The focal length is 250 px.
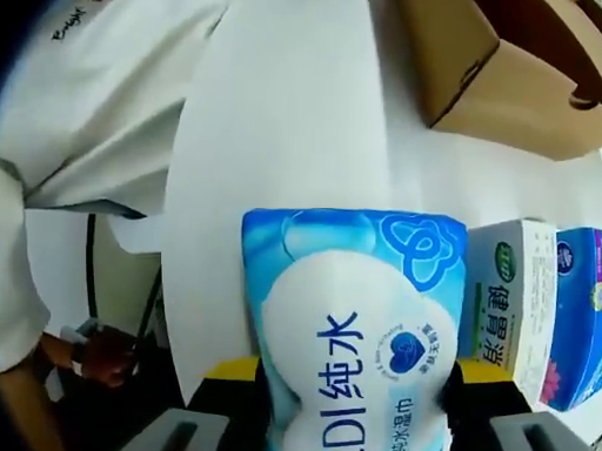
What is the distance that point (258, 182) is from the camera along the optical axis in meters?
0.154

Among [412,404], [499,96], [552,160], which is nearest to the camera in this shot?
[412,404]

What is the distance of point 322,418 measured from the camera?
0.071 metres

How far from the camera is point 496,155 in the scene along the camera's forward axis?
141 millimetres

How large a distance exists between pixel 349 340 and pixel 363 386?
20 millimetres

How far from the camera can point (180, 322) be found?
0.145 meters

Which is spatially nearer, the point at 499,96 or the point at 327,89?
the point at 499,96

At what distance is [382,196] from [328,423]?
0.125 meters

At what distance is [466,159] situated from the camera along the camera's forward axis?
5.64 inches

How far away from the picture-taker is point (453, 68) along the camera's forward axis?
0.102m

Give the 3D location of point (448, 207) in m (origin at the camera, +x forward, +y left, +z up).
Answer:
(0.140, -0.094, 0.014)

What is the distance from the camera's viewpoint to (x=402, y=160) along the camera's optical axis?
14.7 cm

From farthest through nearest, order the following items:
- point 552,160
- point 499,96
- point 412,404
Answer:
point 552,160
point 499,96
point 412,404

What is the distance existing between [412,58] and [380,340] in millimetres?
215

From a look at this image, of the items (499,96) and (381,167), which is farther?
(381,167)

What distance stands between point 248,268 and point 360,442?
0.083 m

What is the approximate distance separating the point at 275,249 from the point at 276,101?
0.125m

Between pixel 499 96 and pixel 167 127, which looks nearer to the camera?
pixel 499 96

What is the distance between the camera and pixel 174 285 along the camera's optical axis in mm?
149

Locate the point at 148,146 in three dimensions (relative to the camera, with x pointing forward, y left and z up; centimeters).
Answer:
(21.1, 16.0, 8.3)

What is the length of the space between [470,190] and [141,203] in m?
0.349

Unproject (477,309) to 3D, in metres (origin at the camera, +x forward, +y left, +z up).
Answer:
(0.101, -0.093, -0.044)

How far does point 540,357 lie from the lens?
0.201 ft
